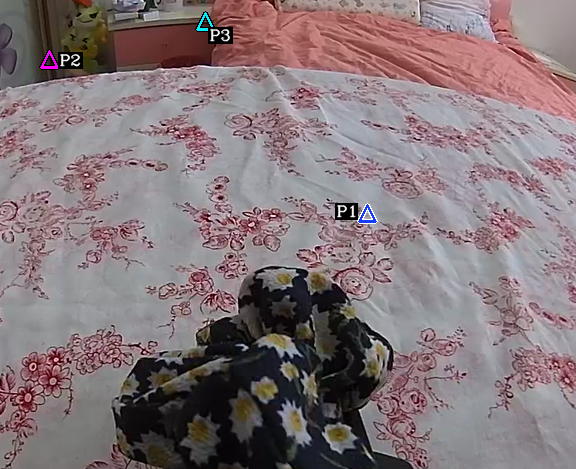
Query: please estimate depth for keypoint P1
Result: 21 cm.
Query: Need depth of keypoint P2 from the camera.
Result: 190 cm.
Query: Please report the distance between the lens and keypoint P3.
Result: 164 cm.
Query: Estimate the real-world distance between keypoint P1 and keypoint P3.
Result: 172 cm.
